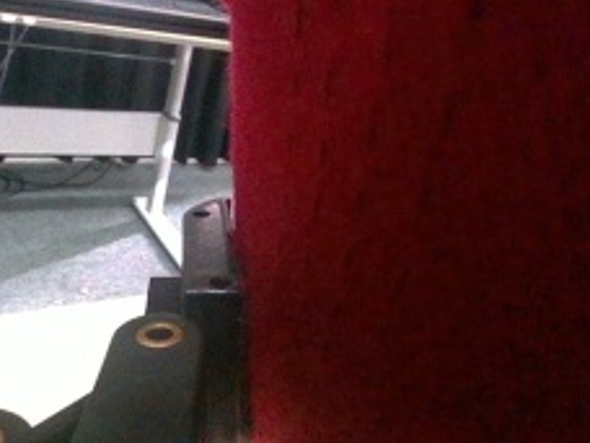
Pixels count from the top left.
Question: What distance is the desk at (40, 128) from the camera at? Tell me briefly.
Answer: I'd say 157 cm.

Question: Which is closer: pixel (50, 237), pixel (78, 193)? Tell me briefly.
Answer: Pixel (50, 237) is closer.

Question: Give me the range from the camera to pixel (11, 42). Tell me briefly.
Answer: It's about 158 cm away.

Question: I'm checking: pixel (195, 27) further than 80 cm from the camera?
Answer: yes

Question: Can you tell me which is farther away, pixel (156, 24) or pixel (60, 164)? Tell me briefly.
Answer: I think pixel (60, 164).

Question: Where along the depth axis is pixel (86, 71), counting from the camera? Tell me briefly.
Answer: 179 cm, roughly.

